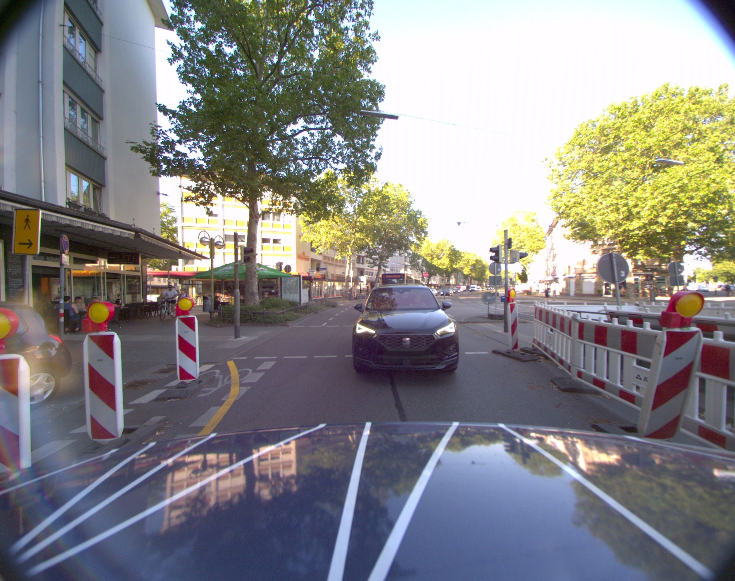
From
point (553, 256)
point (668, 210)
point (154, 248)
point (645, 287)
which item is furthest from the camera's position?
point (553, 256)

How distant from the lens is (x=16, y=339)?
10.9ft

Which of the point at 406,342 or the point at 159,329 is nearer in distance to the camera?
the point at 406,342

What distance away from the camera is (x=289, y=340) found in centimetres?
865

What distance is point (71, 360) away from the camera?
2.36 m

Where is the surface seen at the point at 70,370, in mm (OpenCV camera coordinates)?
(-2709, 699, 2343)

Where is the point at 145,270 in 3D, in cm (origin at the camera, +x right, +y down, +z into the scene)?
(-1397, -141, 1613)

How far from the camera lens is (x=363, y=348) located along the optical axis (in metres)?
4.00

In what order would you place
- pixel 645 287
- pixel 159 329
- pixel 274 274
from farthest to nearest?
1. pixel 645 287
2. pixel 274 274
3. pixel 159 329

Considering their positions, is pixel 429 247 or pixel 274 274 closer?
pixel 274 274

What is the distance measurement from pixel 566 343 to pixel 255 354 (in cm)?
680

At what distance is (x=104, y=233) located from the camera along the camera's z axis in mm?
8044

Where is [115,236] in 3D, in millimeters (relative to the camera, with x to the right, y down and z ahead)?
(-8288, -1848, 8444)

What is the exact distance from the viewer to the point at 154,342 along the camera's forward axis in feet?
26.8

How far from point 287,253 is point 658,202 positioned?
120 ft

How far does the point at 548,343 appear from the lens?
489 centimetres

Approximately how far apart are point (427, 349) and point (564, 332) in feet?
7.33

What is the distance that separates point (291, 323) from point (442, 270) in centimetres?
6543

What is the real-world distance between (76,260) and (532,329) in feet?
54.1

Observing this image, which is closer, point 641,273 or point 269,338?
point 269,338

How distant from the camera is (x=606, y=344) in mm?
3180

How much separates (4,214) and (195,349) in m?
4.96

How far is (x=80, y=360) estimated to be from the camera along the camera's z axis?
2.36 meters
